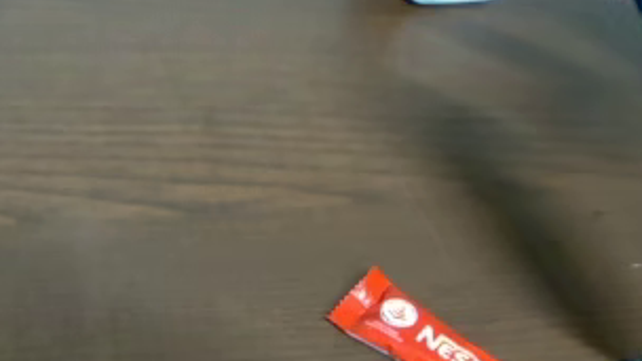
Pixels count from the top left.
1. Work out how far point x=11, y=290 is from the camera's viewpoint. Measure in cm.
27.8 centimeters
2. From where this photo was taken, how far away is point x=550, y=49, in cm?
49.3 centimeters
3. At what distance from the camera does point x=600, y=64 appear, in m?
0.488 meters
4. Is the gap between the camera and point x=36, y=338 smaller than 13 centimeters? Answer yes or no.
no
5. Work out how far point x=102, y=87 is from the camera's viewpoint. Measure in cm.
38.7 centimeters
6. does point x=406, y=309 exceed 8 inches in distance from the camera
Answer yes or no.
yes
